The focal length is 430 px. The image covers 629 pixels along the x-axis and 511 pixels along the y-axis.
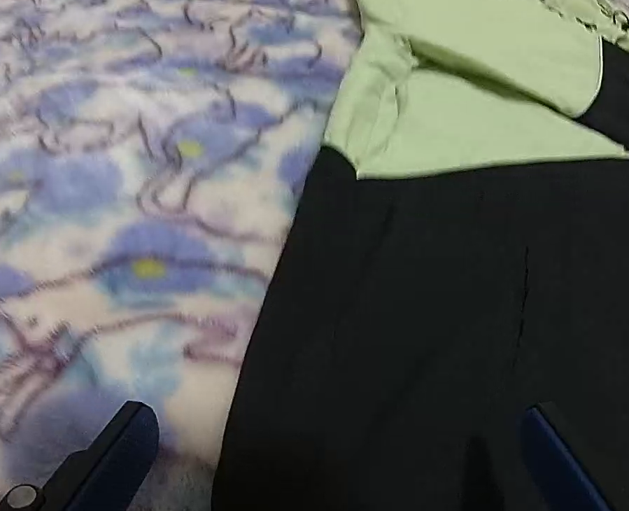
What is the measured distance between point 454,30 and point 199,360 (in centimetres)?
33.4

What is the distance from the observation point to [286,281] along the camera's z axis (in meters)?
0.16

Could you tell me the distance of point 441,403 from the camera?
148mm

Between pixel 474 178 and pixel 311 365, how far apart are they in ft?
0.47

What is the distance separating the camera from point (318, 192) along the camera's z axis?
19.1 cm

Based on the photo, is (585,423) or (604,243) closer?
(585,423)

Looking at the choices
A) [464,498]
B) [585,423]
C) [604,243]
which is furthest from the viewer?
[604,243]

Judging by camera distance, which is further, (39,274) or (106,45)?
(106,45)

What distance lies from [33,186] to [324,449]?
180mm

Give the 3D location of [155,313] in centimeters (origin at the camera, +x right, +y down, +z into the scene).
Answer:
(-6.1, 2.2, 15.5)

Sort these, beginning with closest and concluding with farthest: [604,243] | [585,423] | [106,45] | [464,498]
[464,498], [585,423], [604,243], [106,45]

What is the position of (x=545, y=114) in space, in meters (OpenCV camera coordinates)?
(0.175, -0.111, 0.285)

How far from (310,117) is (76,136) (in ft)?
0.44

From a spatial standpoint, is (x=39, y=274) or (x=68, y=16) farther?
(x=68, y=16)

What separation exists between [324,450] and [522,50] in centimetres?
37.7

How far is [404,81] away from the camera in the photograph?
0.26 metres

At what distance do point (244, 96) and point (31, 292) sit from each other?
0.16m

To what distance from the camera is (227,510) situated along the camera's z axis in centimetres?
11.8

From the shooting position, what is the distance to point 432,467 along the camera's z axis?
5.24 inches

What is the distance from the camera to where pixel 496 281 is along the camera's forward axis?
0.19 meters

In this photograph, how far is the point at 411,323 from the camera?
165 millimetres

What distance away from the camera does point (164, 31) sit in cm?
27.5

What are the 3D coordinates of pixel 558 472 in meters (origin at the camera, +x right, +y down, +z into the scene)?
(0.056, 0.050, 0.079)
